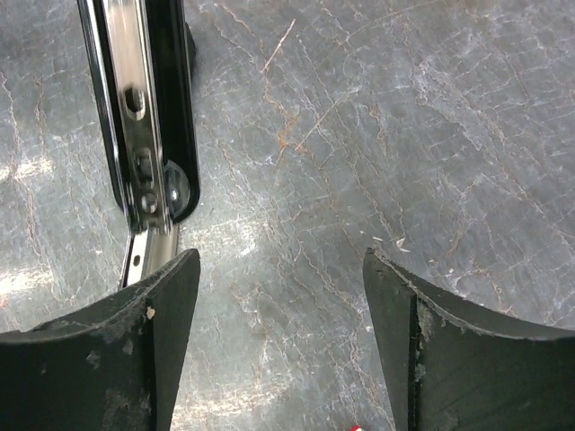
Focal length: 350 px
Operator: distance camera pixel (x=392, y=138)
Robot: It's 0.299m away.
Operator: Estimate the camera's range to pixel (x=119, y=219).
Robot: Depth: 0.303m.
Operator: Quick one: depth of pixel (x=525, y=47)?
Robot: That's 0.312m.
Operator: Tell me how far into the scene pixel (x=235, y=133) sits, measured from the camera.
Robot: 0.316m.
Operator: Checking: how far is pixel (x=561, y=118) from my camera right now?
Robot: Roughly 0.289m from the viewpoint.
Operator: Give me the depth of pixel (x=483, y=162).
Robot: It's roughly 0.285m from the lens.
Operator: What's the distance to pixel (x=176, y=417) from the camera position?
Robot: 0.253m from the camera.
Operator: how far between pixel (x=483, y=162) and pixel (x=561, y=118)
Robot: The distance is about 0.078m.
